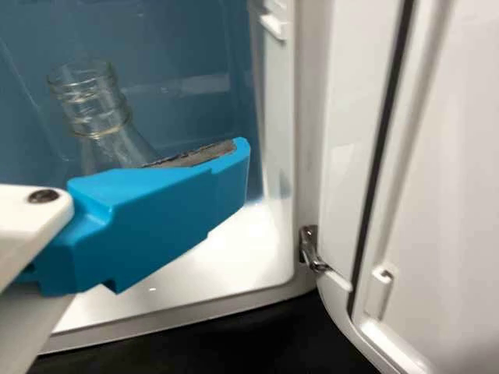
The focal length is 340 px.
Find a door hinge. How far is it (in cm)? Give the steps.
Position in the image: (310, 257)
Endpoints: (304, 226), (320, 273)
Apparent size = sqrt((320 - 304)^2 + (273 - 226)^2) = 50 px
Real size ≈ 2.9 cm
Distance = focal length * real size / apparent size = 340 * 2.9 / 50 = 19.7 cm
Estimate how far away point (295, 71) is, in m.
0.146
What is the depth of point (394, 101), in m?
0.118
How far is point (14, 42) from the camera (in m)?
0.288
